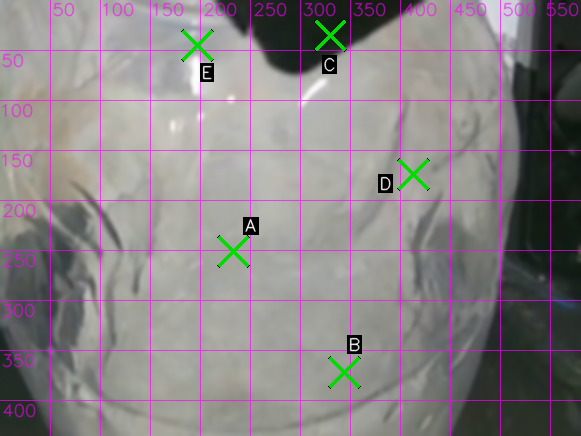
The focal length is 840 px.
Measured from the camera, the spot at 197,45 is 2.7 inches away.
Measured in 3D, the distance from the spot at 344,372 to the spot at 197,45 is 1.3 inches.
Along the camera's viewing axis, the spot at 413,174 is 2.9 inches out.
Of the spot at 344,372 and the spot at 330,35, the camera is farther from the spot at 344,372.
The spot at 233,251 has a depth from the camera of 2.7 inches.
